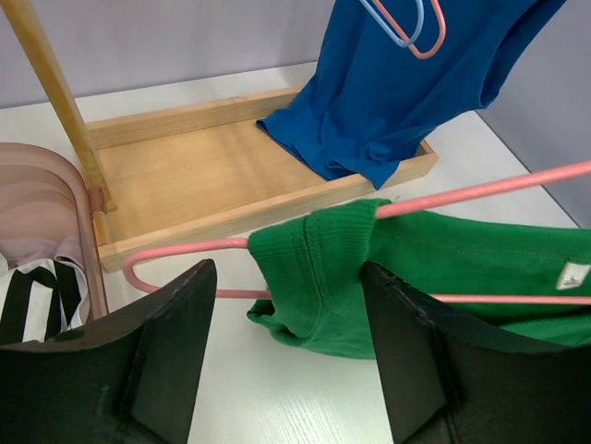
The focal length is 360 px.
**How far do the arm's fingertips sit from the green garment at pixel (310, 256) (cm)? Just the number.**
1.3

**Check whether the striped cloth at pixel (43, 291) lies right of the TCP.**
No.

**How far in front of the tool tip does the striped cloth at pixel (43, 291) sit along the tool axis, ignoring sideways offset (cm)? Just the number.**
10.4

